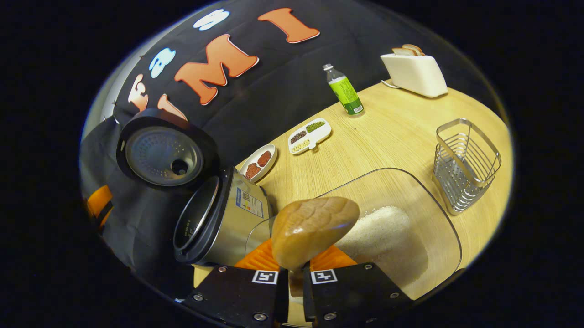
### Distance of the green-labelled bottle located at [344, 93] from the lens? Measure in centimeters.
approx. 33.1 centimeters

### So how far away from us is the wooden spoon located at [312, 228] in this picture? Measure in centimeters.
approx. 6.8 centimeters

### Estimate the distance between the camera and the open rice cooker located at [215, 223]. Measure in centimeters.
approx. 15.3 centimeters

